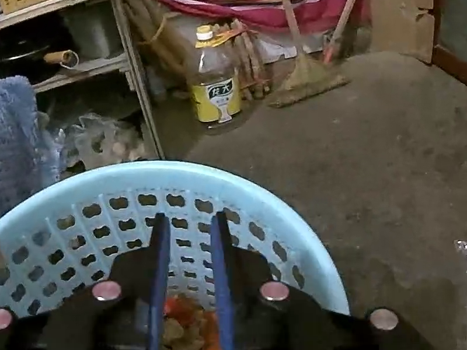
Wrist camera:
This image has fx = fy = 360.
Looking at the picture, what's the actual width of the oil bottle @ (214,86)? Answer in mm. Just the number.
138
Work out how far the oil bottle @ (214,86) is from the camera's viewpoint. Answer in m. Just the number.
1.089
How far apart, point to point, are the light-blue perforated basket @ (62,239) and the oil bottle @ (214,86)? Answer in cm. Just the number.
86.3
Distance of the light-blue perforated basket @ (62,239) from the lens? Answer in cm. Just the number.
27.4
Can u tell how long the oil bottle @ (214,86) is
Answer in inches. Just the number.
12.8
